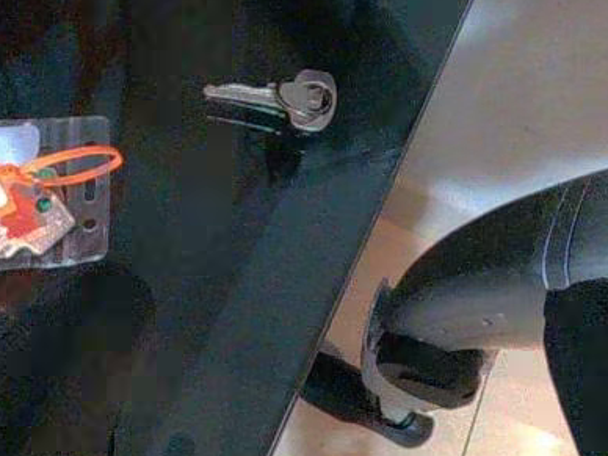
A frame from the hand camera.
Between pixel column 328, row 126 and pixel column 550, row 318, the greater distance from the camera belongs to pixel column 328, row 126.
Between pixel column 66, row 445 and pixel column 284, row 303, the greater distance from the camera belongs to pixel column 284, row 303.
Between pixel column 228, row 417 and pixel column 602, row 389, the greater distance from the camera belongs to pixel column 228, row 417.
From where the picture was taken, pixel column 577, row 275 is about 32 cm away.
A string stretched from pixel column 577, row 275 to pixel column 328, row 126 would measure 15 cm.
A string stretched from pixel column 66, row 445 to pixel column 228, row 417 would measure 16 cm.
